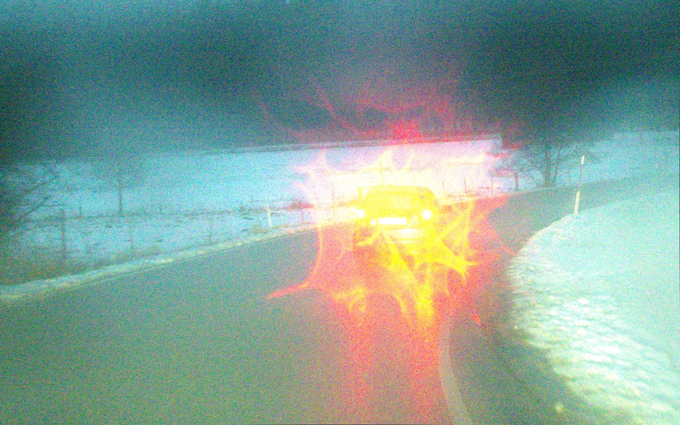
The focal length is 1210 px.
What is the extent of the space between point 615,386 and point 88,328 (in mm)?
5821

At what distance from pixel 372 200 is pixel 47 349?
39.3 ft

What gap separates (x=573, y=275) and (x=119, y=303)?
8.43m

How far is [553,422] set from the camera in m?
8.23

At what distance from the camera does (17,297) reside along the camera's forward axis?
1596 centimetres

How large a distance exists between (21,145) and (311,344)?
1374cm

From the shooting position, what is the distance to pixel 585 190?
1781 inches

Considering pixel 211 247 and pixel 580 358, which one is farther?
pixel 211 247

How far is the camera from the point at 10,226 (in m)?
21.7

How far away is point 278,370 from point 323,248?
1269 cm

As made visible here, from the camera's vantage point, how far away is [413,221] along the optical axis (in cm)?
2256

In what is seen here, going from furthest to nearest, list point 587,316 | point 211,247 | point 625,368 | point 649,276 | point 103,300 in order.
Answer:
point 211,247
point 649,276
point 103,300
point 587,316
point 625,368

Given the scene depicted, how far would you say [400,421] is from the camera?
8.14 m

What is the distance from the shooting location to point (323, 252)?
2278 centimetres

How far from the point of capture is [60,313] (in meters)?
14.7

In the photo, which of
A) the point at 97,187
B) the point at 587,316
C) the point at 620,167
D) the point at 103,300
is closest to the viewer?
the point at 587,316

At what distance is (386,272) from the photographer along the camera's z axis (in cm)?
2263

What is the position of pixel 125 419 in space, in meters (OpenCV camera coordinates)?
(-1.40, 1.39, 8.00)

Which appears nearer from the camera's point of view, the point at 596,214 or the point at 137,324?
the point at 137,324

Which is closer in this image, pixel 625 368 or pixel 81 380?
pixel 81 380

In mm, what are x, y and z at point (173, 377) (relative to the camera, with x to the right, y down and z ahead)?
(-1329, 1358, 9800)

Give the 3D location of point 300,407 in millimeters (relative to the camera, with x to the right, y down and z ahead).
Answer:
(-268, 1408, 8614)

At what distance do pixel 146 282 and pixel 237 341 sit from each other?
276 inches
